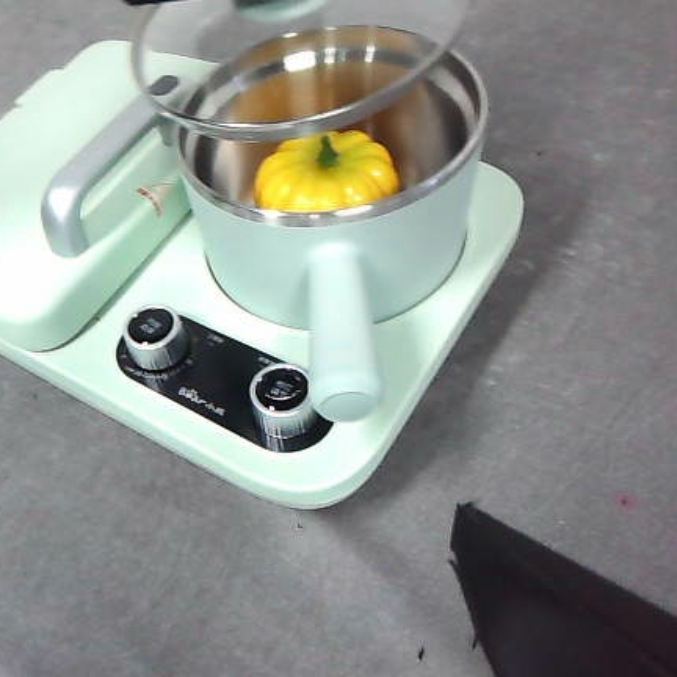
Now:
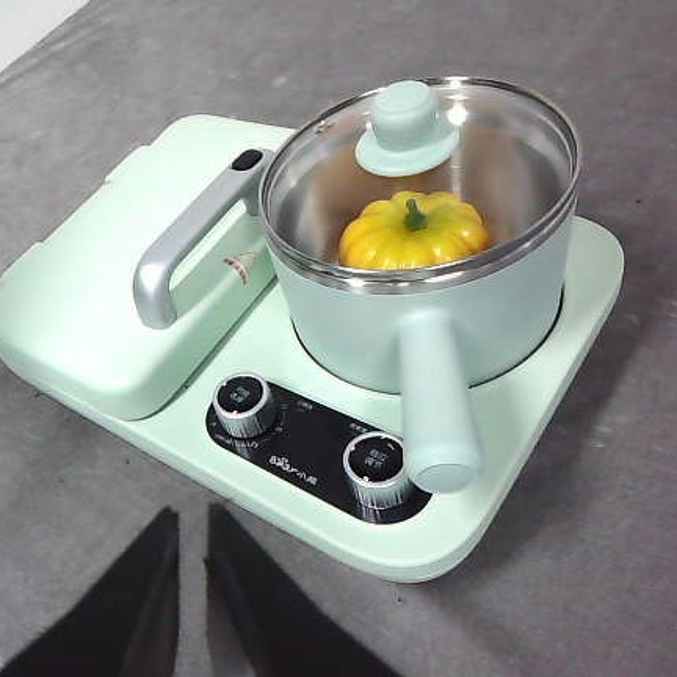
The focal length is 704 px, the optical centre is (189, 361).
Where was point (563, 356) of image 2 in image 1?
[462, 294]
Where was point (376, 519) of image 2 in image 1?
[280, 448]
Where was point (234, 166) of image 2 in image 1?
[150, 91]
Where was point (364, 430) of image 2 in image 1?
[271, 362]
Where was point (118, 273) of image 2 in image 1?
[27, 199]
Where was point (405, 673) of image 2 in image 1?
[301, 594]
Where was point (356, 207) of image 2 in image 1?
[272, 144]
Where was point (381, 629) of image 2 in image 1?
[281, 554]
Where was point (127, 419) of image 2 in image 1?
[35, 350]
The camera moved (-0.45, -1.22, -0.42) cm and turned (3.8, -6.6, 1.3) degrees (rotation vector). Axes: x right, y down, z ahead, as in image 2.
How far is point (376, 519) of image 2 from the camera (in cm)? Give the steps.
Same point in image 1: (280, 448)
Lens distortion: small
Without the rotation = (280, 448) rotated by (-3.8, 6.6, -1.3) degrees = (368, 495)
Shift in y = 495 − 519 = -24 px
Pixels from centre = 495 − 361 = 134 px
Depth = (focal length × move down − pixels from centre × move ahead) ÷ shift = (704 × (-1.22) − 134 × (-0.42)) ÷ (-24) = (-858.88 − (-56.28)) ÷ (-24) = -802.6 ÷ (-24) = 33.4 cm
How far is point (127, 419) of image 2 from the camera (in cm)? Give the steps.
Same point in image 1: (35, 350)
Lens distortion: small
Without the rotation = (35, 350) rotated by (-3.8, 6.6, -1.3) degrees = (118, 399)
Shift in y = 399 − 419 = -20 px
Pixels from centre = 399 − 361 = 38 px
Depth = (focal length × move down − pixels from centre × move ahead) ÷ shift = (704 × (-1.22) − 38 × (-0.42)) ÷ (-20) = (-858.88 − (-15.96)) ÷ (-20) = -842.92 ÷ (-20) = 42.1 cm
